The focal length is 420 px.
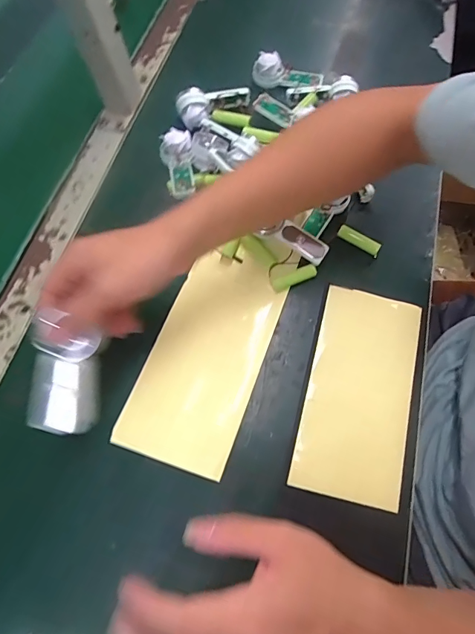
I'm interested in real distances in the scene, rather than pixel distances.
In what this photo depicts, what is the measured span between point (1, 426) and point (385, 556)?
36.3 centimetres

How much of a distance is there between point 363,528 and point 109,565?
213 millimetres

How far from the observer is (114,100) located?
512 millimetres

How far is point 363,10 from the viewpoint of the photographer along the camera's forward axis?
577mm

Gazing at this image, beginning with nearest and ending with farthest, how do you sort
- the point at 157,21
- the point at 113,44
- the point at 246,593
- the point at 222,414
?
1. the point at 246,593
2. the point at 222,414
3. the point at 113,44
4. the point at 157,21

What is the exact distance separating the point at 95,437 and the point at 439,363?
15.48 inches

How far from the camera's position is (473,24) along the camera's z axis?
2.336ft

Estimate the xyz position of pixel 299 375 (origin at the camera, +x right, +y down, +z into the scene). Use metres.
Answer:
(0.066, 0.056, 0.422)

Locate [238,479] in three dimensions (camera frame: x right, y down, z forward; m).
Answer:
(0.005, 0.143, 0.393)

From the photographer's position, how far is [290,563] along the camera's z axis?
0.298 m

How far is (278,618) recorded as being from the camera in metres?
0.277

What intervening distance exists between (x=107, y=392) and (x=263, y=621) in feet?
0.782

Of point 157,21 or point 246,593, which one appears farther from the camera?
point 157,21

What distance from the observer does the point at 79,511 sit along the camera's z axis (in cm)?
40.4

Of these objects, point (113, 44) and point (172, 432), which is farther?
point (113, 44)

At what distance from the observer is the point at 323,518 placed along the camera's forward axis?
37.5 centimetres

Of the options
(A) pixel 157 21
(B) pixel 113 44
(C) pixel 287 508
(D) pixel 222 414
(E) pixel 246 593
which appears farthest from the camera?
(A) pixel 157 21

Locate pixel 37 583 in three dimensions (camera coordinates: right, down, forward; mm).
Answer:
(-156, 212, 388)

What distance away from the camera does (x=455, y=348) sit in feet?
1.625

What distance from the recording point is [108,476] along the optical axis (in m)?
0.408

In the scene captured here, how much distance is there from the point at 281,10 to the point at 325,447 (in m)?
0.650

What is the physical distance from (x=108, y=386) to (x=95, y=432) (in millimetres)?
42
